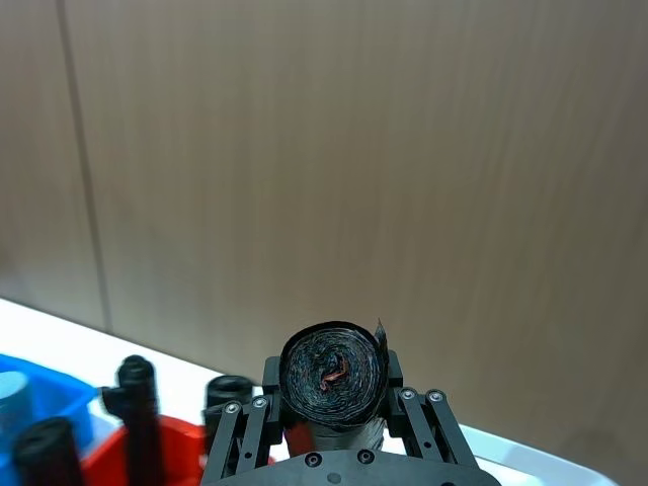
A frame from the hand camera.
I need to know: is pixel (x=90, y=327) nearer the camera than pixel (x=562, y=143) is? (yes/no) no
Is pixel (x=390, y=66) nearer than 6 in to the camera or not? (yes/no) no
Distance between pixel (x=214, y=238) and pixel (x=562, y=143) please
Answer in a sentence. A string stretched from pixel (x=214, y=238) to pixel (x=562, y=143) would measure 16.3 in.
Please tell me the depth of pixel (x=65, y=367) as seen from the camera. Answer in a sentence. Relative to the camera, pixel (x=65, y=367) sits at a depth of 23.6 in.
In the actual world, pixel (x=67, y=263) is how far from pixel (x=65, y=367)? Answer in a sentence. The distance separating pixel (x=67, y=263) and pixel (x=65, y=367) is roughly 6.6 in.
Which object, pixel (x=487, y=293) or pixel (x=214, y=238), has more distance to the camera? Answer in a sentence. Ranking pixel (x=487, y=293) and pixel (x=214, y=238) by depth, the farther comes out as pixel (x=214, y=238).
